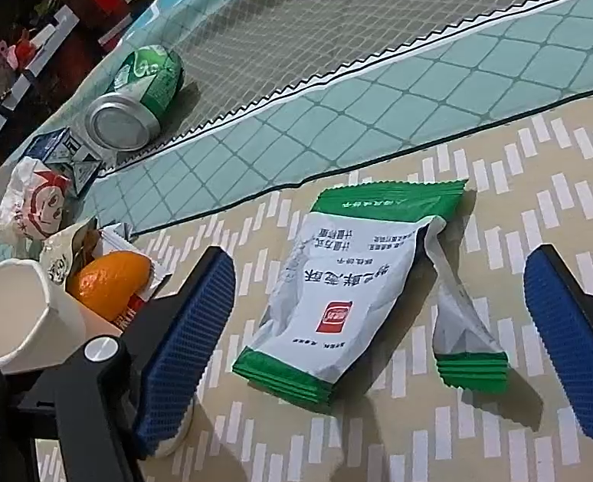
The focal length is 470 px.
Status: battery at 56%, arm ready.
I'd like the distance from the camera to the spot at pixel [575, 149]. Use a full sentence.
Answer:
The picture puts the spot at pixel [575, 149] at a depth of 5.9 inches.
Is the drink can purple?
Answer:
No, it's green and silver
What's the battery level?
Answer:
56%
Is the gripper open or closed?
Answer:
It's open
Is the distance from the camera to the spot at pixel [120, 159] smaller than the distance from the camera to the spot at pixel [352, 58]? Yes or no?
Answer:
No.
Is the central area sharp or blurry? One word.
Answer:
Sharp
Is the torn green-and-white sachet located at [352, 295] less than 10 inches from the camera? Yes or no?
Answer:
Yes.
